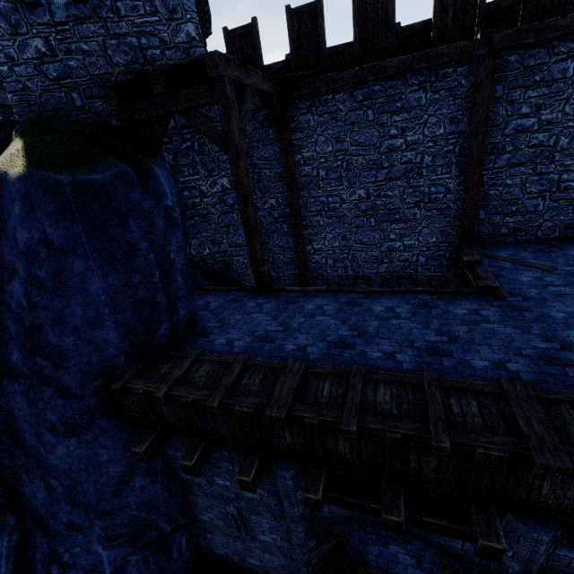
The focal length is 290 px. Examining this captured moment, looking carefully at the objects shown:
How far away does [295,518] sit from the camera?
4785mm

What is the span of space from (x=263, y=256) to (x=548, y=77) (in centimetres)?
779

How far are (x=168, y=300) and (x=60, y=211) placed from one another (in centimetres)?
241

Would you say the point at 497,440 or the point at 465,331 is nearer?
the point at 497,440

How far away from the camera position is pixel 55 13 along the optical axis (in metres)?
6.66

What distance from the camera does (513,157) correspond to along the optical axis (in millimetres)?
7441

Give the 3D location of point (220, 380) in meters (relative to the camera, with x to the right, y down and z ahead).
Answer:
(-1.11, 1.55, 4.75)

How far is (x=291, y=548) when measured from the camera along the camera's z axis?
18.8ft

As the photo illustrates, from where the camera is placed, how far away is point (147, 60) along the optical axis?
7.32 meters

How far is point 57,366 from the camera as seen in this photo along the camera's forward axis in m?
5.34

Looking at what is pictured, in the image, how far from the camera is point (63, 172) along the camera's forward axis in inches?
204

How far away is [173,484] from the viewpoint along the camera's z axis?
19.2ft

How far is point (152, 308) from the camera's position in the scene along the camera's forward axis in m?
5.64

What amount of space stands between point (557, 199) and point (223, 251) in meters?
9.51

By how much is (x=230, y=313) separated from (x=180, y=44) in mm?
6976

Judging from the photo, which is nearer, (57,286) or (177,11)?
(57,286)

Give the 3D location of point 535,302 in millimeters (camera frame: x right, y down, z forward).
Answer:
(4722, 298, 5445)

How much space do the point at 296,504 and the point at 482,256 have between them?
730 cm

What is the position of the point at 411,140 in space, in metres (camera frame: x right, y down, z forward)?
(3.45, -4.07, 7.96)

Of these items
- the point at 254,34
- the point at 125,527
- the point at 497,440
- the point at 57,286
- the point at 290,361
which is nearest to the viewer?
the point at 497,440

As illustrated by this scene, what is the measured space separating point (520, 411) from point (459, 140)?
7.07m

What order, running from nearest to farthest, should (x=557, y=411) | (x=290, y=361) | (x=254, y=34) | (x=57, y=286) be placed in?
(x=557, y=411)
(x=290, y=361)
(x=57, y=286)
(x=254, y=34)

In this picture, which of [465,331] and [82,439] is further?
[82,439]
